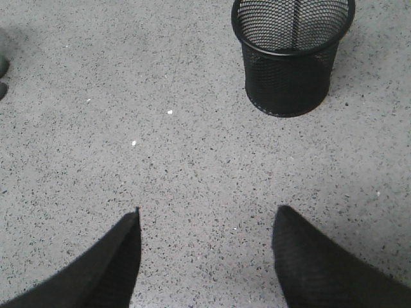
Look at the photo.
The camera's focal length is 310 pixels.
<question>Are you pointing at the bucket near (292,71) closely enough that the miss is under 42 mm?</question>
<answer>no</answer>
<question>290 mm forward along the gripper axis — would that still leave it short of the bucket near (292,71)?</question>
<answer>no</answer>
